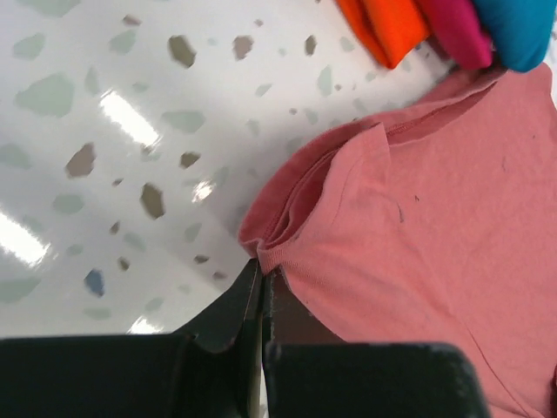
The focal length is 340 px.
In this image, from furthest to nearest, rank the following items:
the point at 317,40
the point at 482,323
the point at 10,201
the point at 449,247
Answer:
1. the point at 482,323
2. the point at 449,247
3. the point at 317,40
4. the point at 10,201

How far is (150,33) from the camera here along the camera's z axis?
7.69 inches

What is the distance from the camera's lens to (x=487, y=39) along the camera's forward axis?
0.243 meters

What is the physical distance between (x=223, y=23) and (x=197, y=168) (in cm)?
9.3

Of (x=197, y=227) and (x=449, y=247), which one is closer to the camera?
(x=197, y=227)

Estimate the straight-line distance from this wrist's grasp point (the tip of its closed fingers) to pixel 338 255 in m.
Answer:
0.083

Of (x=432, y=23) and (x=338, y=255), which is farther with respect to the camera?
(x=432, y=23)

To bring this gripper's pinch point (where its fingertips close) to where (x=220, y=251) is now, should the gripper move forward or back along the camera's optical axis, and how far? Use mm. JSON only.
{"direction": "forward", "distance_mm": 71}

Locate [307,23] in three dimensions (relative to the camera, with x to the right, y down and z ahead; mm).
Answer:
(16, -132, 235)

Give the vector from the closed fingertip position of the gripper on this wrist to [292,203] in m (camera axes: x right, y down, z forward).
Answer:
(0.013, -0.029, 0.039)

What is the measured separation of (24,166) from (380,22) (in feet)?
0.774

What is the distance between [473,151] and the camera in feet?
0.974

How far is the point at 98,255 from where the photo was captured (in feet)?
0.626

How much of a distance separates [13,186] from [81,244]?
4.3cm

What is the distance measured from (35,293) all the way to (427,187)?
27.7 centimetres

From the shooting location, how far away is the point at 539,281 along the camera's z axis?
1.146 feet

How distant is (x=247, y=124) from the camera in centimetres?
22.2

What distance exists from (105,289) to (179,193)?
0.227 ft

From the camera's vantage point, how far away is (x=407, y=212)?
268 mm

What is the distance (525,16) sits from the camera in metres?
0.225

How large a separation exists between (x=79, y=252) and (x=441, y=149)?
0.272m

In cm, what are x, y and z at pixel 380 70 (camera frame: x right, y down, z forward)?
(7.5, -10.9, 26.2)

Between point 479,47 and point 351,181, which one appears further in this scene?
point 479,47

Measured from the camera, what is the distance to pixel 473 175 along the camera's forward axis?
301 millimetres

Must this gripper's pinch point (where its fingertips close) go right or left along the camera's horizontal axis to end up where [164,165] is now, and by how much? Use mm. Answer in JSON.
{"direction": "left", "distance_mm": 63}

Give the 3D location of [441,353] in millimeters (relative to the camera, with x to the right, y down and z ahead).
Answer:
(15, 14, 33)

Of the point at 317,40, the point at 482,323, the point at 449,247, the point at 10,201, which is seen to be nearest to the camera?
the point at 10,201
